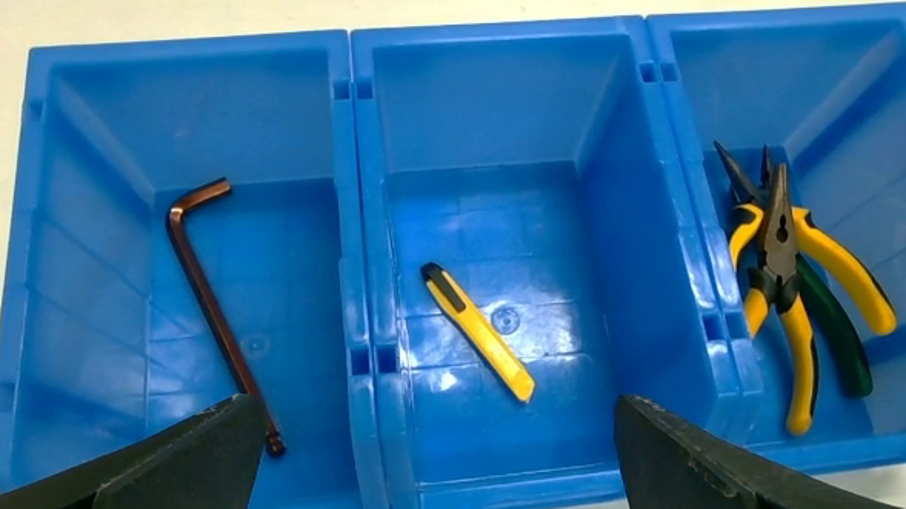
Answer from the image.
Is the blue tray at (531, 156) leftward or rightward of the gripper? Should be right.
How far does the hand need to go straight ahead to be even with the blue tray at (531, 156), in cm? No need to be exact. About 26 cm, forward only.
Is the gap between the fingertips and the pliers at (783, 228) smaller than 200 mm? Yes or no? No.
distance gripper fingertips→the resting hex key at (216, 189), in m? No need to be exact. Around 0.29 m, I'd say.
